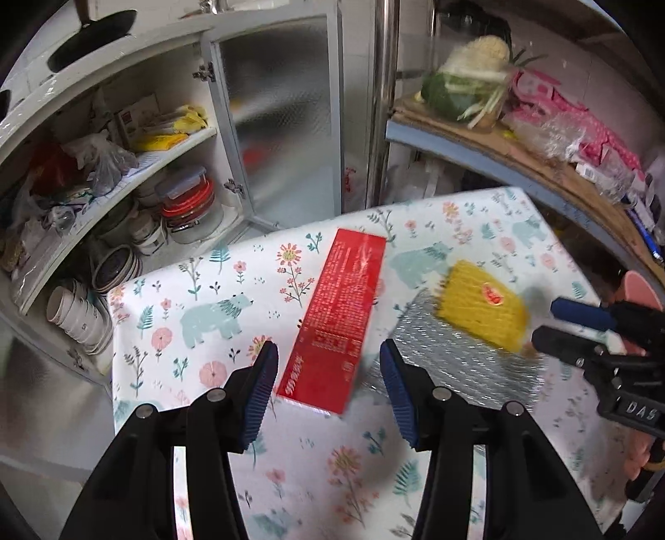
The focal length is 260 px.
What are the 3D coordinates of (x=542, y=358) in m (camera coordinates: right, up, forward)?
(0.167, -0.061, 0.145)

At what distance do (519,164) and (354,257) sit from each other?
34.1cm

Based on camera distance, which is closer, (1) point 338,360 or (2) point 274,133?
(1) point 338,360

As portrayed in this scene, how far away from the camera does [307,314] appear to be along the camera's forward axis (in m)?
0.161

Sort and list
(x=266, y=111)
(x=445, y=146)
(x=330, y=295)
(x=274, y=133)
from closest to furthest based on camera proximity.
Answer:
(x=330, y=295) → (x=445, y=146) → (x=266, y=111) → (x=274, y=133)

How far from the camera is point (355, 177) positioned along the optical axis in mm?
515

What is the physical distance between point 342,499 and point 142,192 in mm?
1051

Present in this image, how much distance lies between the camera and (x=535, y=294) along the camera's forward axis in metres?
0.193

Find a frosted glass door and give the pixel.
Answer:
(282, 124)

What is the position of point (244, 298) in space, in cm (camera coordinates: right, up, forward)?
(-6.9, -1.3, 19.6)

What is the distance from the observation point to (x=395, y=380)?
0.093 meters

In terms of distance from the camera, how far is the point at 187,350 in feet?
0.555

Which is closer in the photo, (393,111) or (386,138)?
(393,111)

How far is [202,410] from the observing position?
0.216 feet

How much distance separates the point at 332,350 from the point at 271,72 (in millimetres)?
557

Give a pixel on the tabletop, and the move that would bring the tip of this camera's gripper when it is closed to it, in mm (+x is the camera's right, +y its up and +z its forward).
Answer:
(199,315), offset (-106, 8, 56)

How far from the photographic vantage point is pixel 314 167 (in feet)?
1.809

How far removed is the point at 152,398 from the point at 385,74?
1.653 feet

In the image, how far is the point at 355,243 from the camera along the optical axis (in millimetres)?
192
